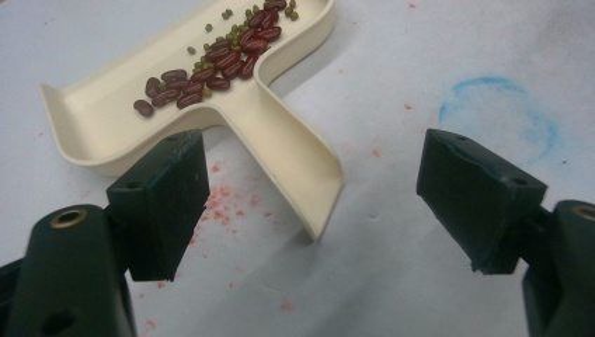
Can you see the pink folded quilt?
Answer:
no
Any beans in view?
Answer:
yes
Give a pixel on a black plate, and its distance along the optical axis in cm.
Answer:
no black plate in this image
